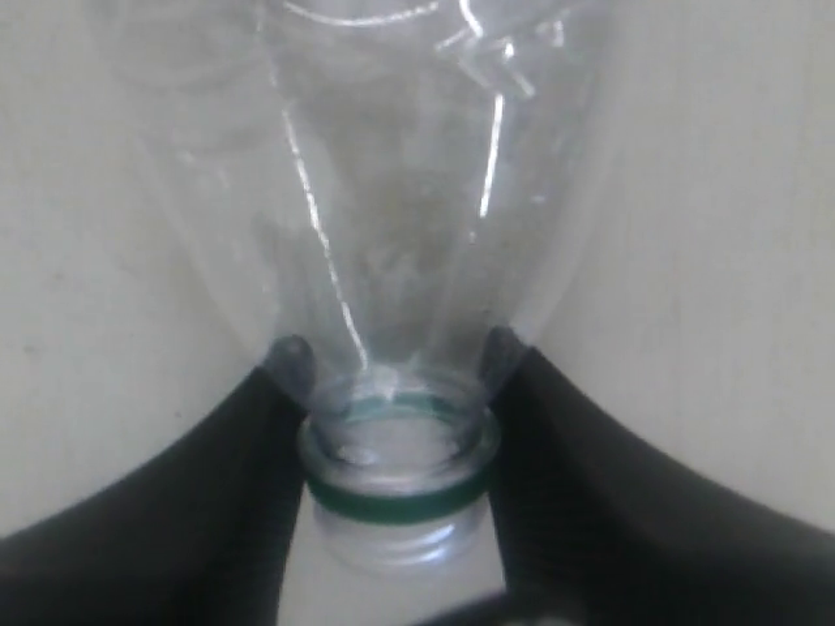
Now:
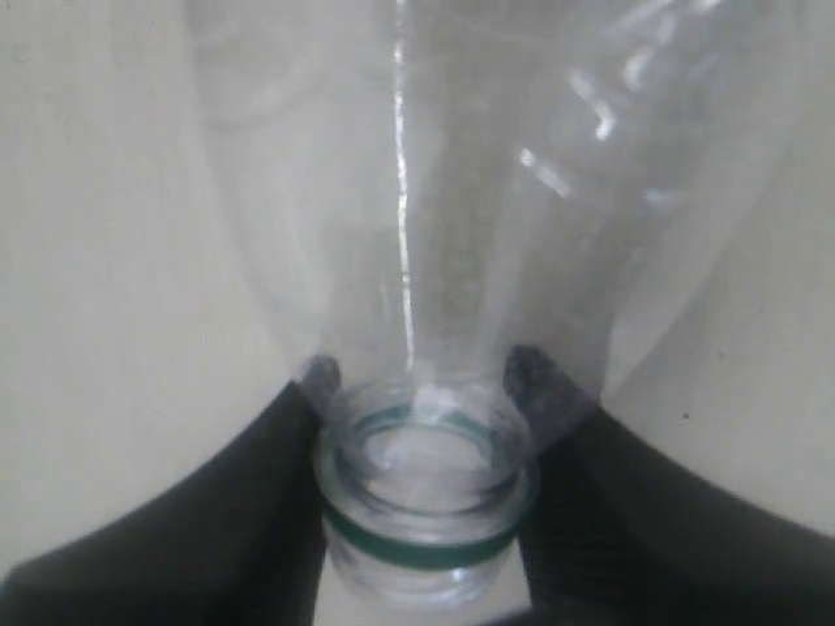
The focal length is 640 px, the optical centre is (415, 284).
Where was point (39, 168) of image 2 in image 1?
out of view
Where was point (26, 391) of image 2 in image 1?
out of view
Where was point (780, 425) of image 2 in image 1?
[554, 331]
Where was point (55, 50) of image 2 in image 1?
out of view
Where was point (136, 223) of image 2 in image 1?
out of view
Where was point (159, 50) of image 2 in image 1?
out of view
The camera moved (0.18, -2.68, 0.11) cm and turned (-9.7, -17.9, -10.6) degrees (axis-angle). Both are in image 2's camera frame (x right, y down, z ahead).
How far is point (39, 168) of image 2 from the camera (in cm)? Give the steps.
In image 1: out of view, so can't triangulate
Depth ~ 16.9 cm
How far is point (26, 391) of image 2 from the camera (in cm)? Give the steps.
In image 1: out of view, so can't triangulate
Depth ~ 20.9 cm
